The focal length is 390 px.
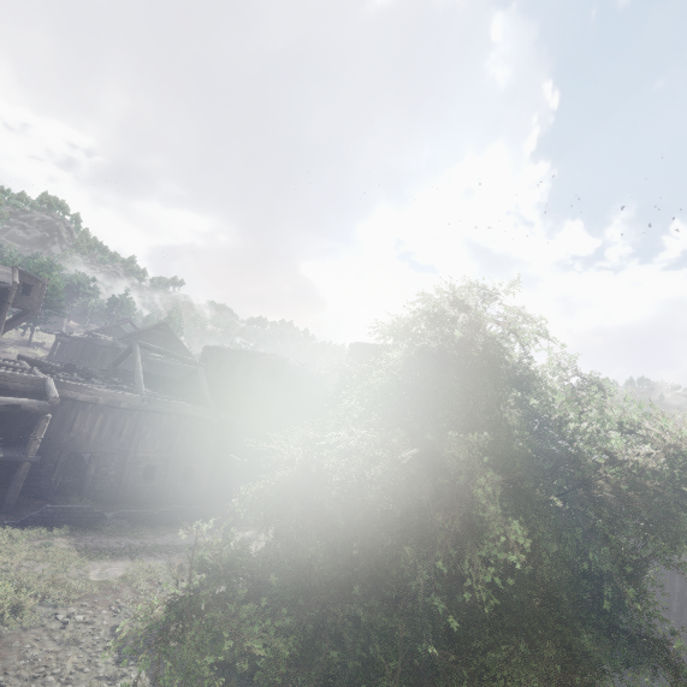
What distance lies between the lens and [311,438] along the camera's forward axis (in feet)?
31.4

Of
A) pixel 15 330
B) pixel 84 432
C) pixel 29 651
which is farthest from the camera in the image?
pixel 15 330

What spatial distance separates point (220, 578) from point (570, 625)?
585 centimetres

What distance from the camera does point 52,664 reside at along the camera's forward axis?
32.1 feet

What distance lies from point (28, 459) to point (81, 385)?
4334mm

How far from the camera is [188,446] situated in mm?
24732

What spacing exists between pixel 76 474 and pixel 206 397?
8.32m

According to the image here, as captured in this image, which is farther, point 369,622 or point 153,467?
point 153,467

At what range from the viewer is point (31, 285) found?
33654 mm

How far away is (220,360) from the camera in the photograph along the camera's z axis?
33119 mm

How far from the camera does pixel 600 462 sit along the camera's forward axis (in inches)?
185

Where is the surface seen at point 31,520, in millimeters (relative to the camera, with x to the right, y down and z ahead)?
(-12875, 7314, 16430)

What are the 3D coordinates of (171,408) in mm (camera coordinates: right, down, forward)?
(-10503, 3975, 23900)

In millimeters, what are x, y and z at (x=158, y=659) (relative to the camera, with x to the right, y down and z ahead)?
(-2110, 3608, 4538)

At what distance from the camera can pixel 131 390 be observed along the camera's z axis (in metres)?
24.8

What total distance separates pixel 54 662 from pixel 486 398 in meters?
12.3

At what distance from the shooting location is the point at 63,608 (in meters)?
11.9

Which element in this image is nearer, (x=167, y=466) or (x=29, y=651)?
(x=29, y=651)

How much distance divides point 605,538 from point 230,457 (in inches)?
601

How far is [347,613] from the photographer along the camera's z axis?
17.5ft

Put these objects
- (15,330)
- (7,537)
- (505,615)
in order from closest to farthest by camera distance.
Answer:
(505,615)
(7,537)
(15,330)

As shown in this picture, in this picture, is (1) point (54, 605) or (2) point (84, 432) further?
(2) point (84, 432)

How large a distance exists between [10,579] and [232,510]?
23.1 ft
